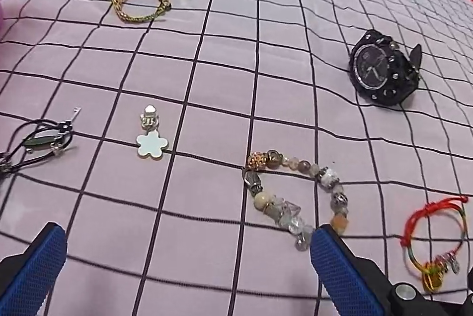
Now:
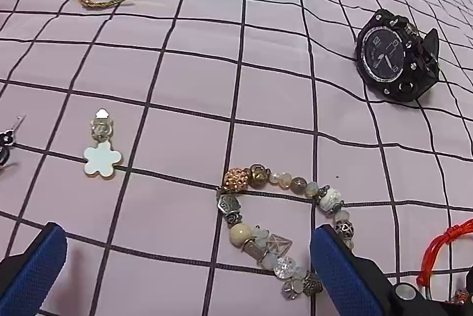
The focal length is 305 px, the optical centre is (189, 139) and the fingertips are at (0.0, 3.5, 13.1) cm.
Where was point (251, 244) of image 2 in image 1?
[270, 206]
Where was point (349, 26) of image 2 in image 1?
[344, 43]
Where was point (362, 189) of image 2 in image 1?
[353, 172]
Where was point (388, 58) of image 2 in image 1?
[375, 70]
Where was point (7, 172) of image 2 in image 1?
[67, 155]
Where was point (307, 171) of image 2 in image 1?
[311, 156]
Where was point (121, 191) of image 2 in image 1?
[168, 169]
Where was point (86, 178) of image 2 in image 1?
[139, 159]
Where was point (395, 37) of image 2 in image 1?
[381, 52]
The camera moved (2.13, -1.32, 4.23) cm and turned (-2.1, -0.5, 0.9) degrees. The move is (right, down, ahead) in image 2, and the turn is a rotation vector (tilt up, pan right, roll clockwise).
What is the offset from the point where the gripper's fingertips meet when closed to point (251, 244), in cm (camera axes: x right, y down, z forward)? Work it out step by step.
Match in image 1: (270, 206)
Lens distortion: small
With the camera's turn undone = (270, 206) rotated by (2.1, 0.5, -0.9) degrees = (273, 193)
Disparity in y = 193 - 244 = -51 px
Pixels from centre = 193 - 139 = 54 px
Depth = (focal length × move down - pixels from centre × move ahead) / disparity = (305 × (-1.32) - 54 × 4.23) / (-51) = (-402.6 - 228.42) / (-51) = -631.02 / (-51) = 12.4 cm
Right of the camera ≈ 2.7 cm
Down from the camera ≈ 4.5 cm
Offset = (right, down, depth) - fingertips = (2.7, 4.5, 12.4) - (0.0, 3.5, 13.1) = (2.7, 1.0, -0.7) cm
Between the fingers? maybe
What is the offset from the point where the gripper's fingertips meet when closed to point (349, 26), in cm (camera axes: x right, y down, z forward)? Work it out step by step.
Match in image 1: (344, 43)
Lens distortion: too large to triangulate
Estimated depth ≈ 21.5 cm
Right of the camera ≈ 13.2 cm
Down from the camera ≈ -9.4 cm
Offset = (right, down, depth) - fingertips = (13.2, -9.4, 21.5) - (0.0, 3.5, 13.1) = (13.2, -12.9, 8.4) cm
Between the fingers? no
